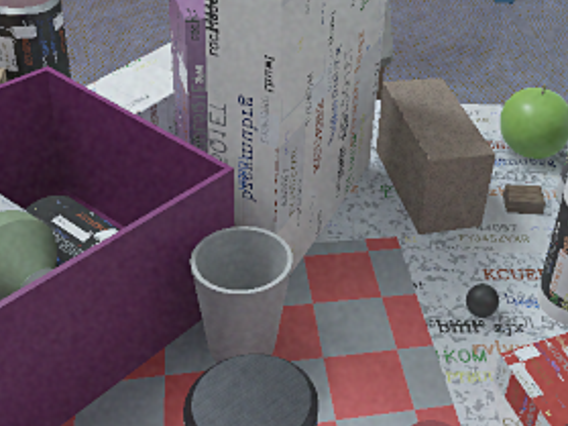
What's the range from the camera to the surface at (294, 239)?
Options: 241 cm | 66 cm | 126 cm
66 cm

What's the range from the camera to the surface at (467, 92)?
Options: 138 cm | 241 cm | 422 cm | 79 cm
241 cm

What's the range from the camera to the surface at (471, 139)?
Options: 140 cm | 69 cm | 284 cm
69 cm

